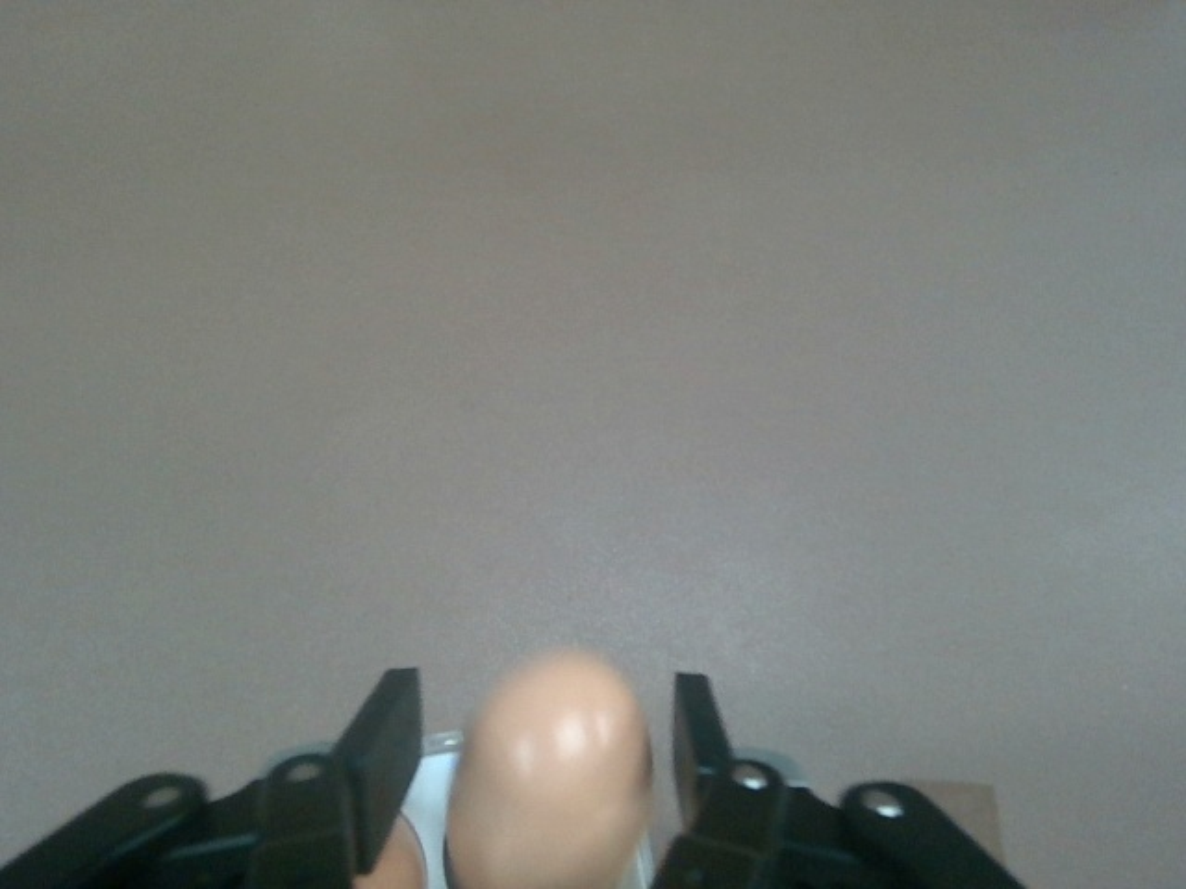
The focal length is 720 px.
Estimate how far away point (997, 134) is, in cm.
34.8
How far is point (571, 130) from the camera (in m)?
0.317
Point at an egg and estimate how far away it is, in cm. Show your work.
Pixel: (549, 804)
Opposite edges: (458, 769), (651, 769)
Size in the image = 651 - 458 = 193 px
Real size: about 3.9 cm
Depth = focal length * real size / size in the image = 720 * 3.9 / 193 = 14.5 cm
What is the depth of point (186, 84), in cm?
30.4
